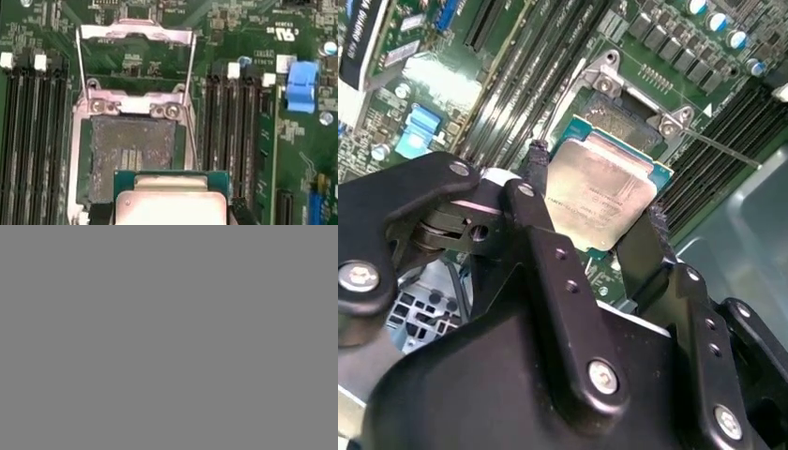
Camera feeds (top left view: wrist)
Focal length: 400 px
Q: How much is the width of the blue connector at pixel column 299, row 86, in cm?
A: 1.8 cm
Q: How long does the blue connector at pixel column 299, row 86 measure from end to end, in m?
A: 0.031 m
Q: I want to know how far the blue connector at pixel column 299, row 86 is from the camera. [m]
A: 0.246 m
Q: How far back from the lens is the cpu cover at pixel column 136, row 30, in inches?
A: 9.9 in
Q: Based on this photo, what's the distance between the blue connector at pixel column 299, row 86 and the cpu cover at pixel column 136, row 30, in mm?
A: 108 mm
